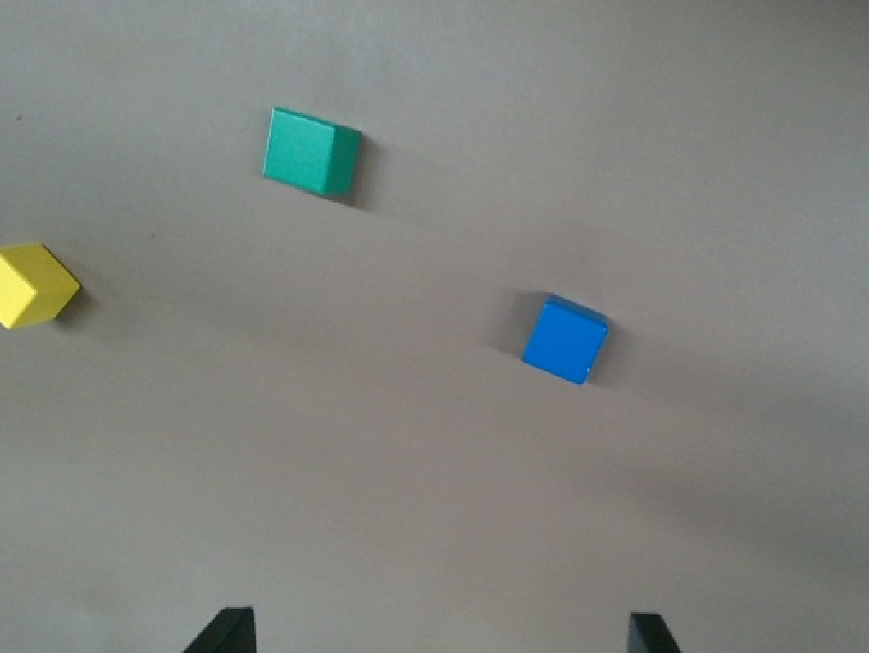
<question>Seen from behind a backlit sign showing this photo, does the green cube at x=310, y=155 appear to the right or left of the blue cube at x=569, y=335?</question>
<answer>Right</answer>
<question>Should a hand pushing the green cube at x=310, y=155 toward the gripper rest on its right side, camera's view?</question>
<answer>No</answer>
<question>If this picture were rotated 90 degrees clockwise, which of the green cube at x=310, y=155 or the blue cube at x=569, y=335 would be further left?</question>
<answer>The blue cube</answer>
